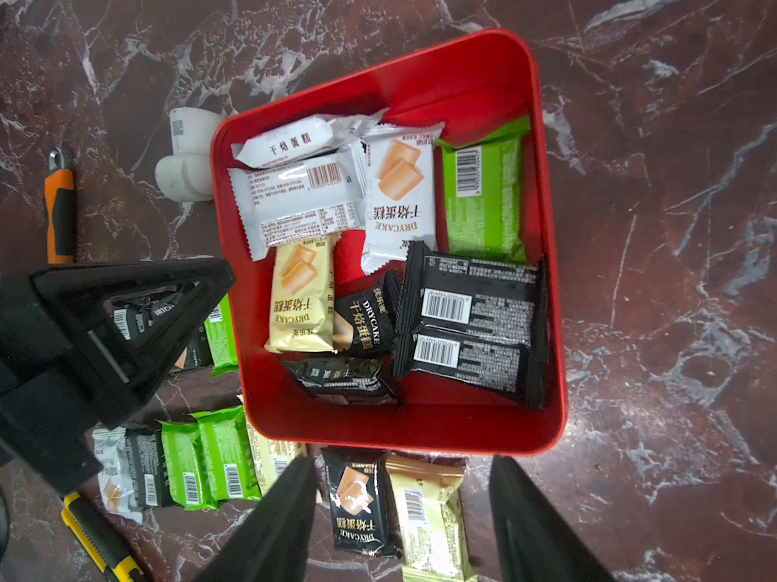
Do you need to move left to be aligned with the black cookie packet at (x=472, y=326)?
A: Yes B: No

B

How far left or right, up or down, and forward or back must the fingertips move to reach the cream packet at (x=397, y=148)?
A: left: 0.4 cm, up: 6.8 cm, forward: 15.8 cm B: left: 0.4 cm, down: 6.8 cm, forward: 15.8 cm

A

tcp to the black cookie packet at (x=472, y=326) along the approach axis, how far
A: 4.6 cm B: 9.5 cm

B

